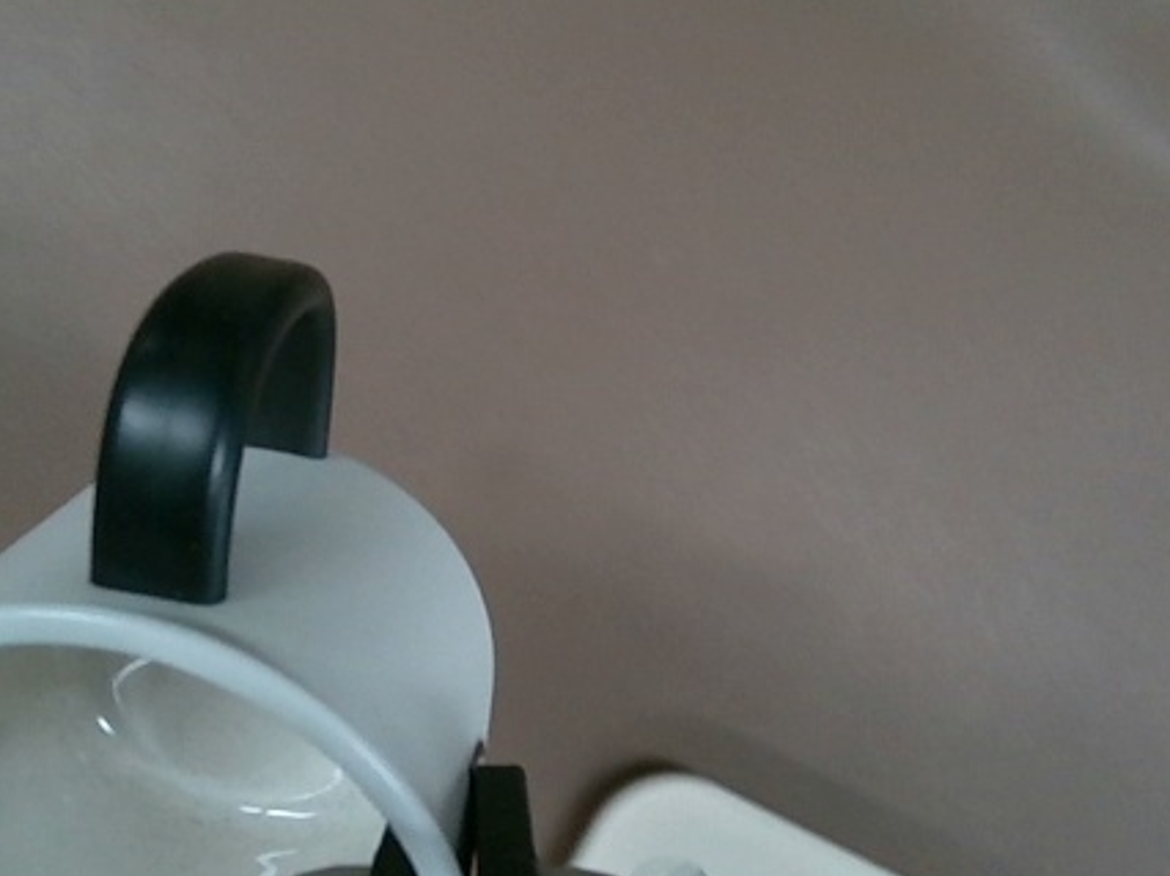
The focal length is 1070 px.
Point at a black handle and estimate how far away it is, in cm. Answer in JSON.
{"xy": [229, 366], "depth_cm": 12.4}
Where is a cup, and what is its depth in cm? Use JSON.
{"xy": [119, 726], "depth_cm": 19.8}
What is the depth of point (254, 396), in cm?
12.7
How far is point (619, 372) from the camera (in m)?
0.406
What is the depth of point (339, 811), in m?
0.202
